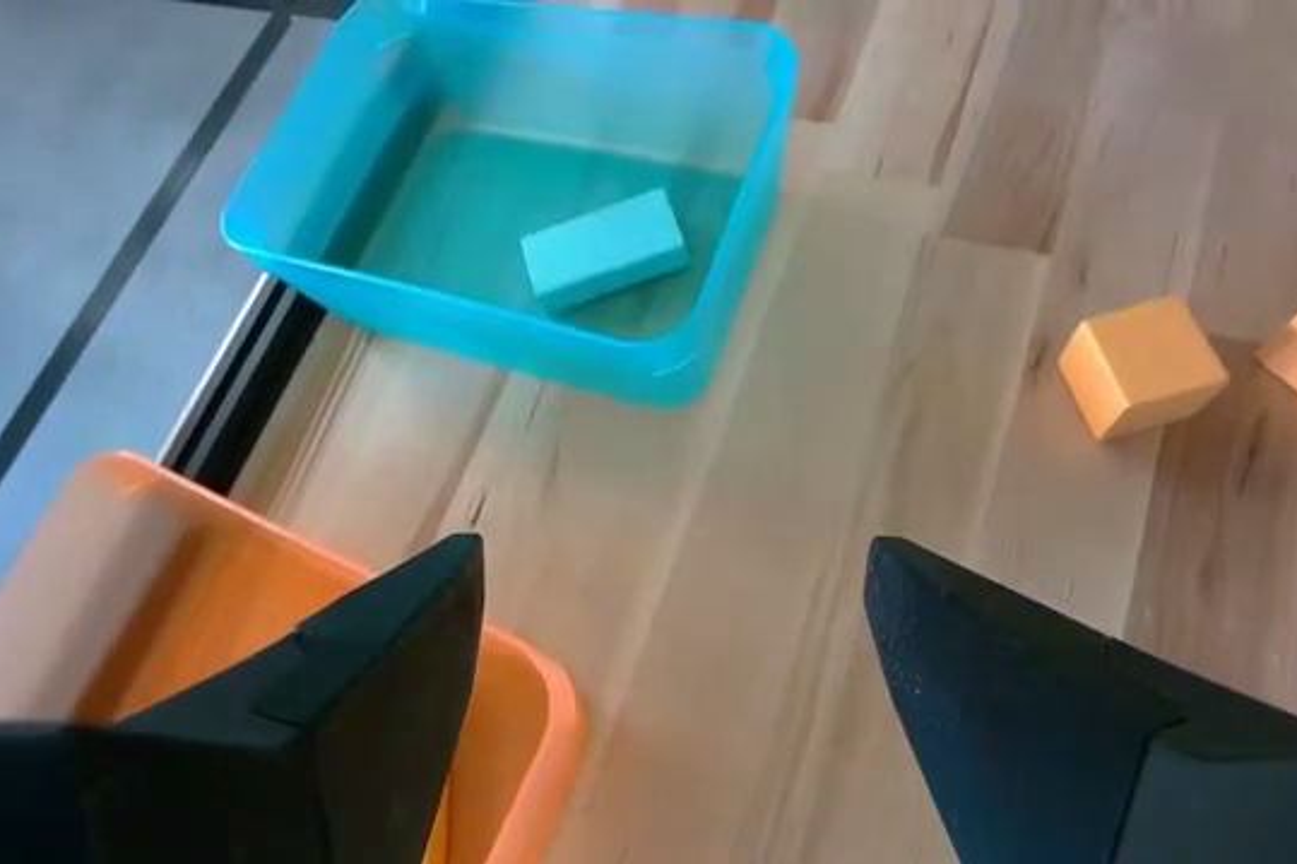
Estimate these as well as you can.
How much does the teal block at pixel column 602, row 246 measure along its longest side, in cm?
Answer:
6.1 centimeters
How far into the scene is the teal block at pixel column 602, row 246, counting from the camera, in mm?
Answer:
302 millimeters
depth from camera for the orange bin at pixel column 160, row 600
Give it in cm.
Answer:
30.1 centimeters
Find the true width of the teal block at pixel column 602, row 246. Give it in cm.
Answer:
3.3 centimeters
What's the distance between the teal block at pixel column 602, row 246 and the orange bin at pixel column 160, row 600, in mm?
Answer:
220 millimeters
